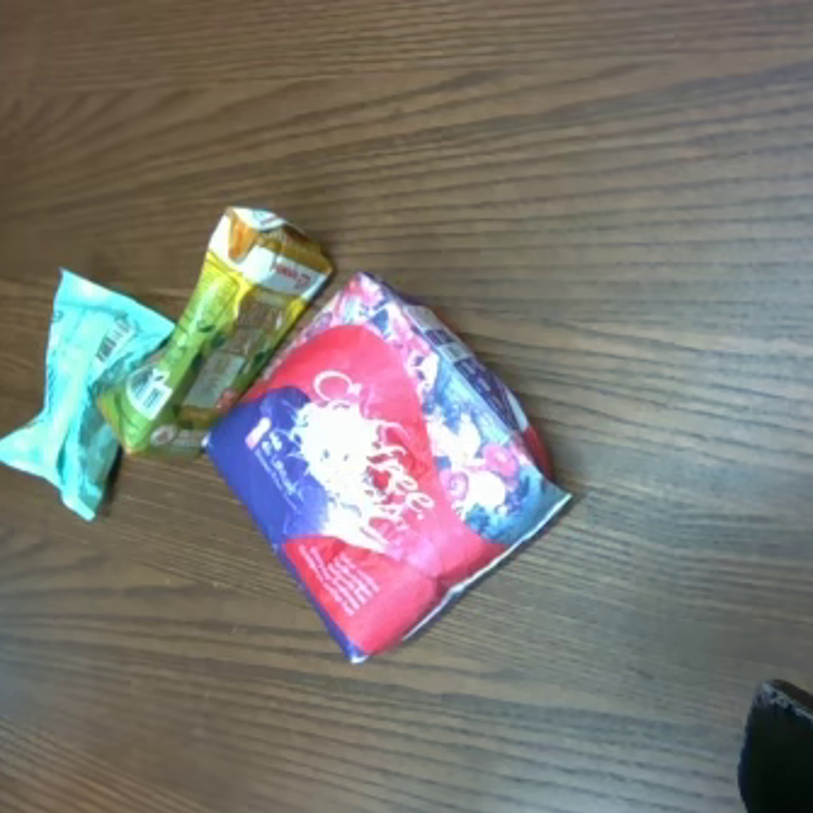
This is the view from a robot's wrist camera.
To centre the teal packet seen at 107,328 by extending the frame, which side should I extend, right or left?
Answer: Left
Rotate the picture 90 degrees clockwise. Does the teal packet seen at 107,328 end up below or above the green packet seen at 263,277?
Answer: Above
To drag the green packet seen at 263,277 toward the middle of the image, which side of it do you hold, right or left?
Answer: Right
